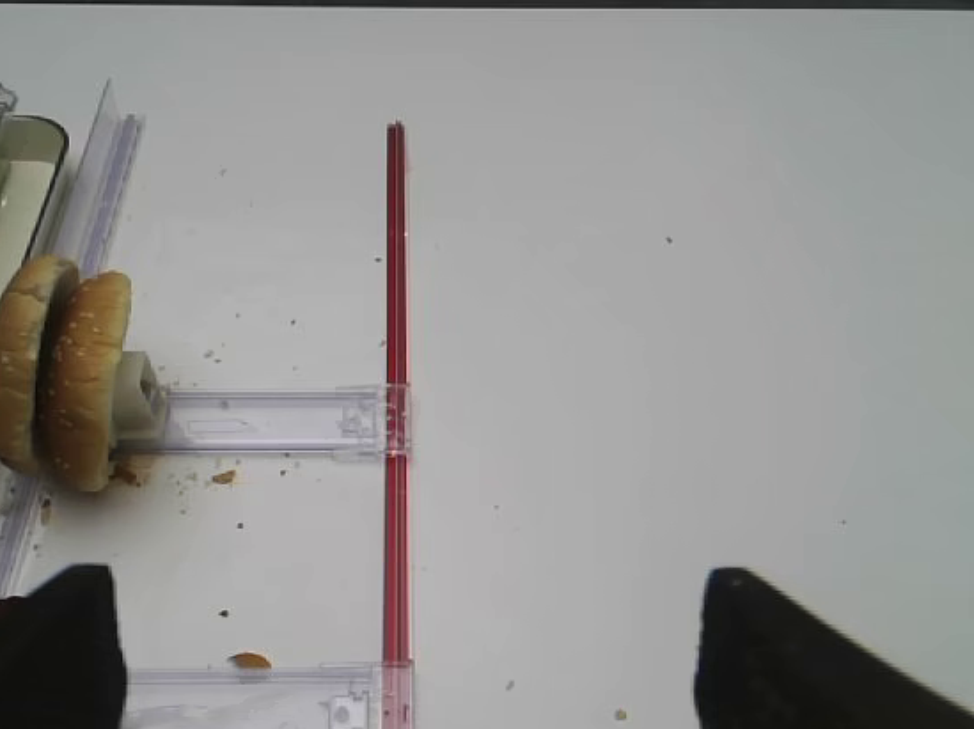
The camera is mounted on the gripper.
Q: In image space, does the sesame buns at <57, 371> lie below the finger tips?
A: No.
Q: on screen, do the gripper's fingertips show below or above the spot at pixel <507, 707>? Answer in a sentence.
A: In the frame, the gripper's fingertips are above the spot at pixel <507, 707>.
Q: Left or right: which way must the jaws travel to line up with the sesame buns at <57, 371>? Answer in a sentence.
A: Horizontally, the sesame buns at <57, 371> is offset from the gripper to the left.
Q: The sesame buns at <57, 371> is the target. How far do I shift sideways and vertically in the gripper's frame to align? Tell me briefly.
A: Move 13.2 centimetres to the left and 3.9 centimetres down.
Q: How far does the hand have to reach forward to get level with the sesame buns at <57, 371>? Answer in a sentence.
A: The along-axis distance from the fingertips to the sesame buns at <57, 371> works out to 21.2 centimetres.
